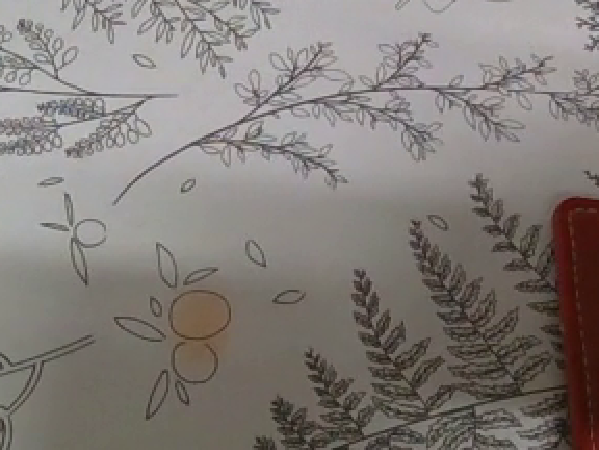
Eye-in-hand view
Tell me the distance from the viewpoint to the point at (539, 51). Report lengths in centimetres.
20.6 cm
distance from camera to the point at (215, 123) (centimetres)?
19.2 cm
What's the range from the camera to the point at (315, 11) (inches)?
8.0 in
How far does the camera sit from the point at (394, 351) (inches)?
7.0 in
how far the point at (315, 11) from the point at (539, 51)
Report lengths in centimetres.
5.9 cm
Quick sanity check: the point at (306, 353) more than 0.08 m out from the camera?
yes
